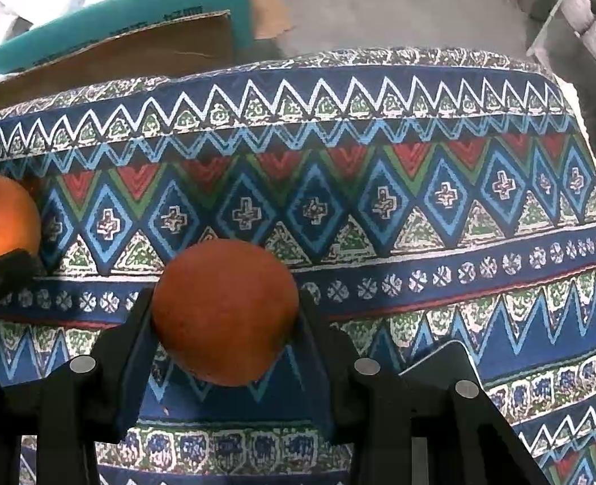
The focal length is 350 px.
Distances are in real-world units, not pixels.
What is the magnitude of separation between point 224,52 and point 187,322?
34.1 cm

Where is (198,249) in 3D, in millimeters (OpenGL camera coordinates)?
(-30, -2, -103)

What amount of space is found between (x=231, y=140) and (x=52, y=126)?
0.345 ft

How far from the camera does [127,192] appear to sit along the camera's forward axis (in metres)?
0.16

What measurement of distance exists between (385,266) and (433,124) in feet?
0.27

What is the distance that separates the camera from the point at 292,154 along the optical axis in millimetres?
169

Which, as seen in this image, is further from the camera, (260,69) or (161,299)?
(260,69)

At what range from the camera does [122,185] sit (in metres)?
0.16

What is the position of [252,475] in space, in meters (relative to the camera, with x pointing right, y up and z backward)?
(-0.016, -0.117, -0.147)

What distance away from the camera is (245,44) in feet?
1.12

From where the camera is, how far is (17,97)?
26.9 centimetres

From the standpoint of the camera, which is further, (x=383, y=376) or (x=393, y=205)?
(x=393, y=205)

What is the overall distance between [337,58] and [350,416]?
0.547ft

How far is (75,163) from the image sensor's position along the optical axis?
0.510ft

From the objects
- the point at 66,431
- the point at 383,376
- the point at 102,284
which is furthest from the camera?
the point at 102,284

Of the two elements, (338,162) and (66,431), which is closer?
(66,431)

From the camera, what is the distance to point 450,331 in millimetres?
168

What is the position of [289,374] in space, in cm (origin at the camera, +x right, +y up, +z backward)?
(-0.2, -6.4, -16.2)

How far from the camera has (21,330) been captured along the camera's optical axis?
0.485 ft

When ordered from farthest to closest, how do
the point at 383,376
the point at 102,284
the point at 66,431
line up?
the point at 102,284
the point at 383,376
the point at 66,431

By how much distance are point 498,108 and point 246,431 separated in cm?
22.5

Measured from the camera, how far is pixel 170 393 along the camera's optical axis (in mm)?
154

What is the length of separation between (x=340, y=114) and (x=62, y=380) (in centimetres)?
16.2
